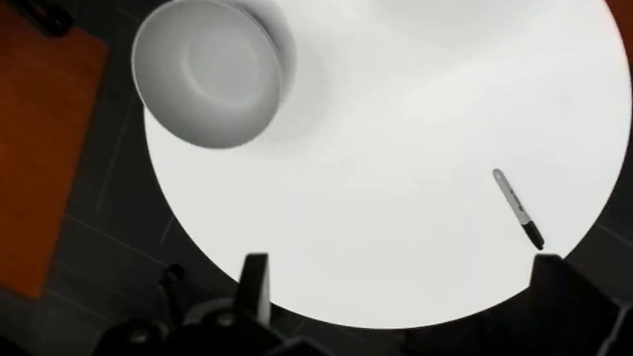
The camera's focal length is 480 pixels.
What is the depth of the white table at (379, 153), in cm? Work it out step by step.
Real size: about 59.8 cm
Endpoints: (150, 153), (624, 153)
Size in pixels = 624 - 150 = 474 px
Depth = focal length * real size / size in pixels = 480 * 59.8 / 474 = 60.6 cm
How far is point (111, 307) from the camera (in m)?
1.95
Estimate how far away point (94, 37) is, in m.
1.29
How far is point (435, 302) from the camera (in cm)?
73.6
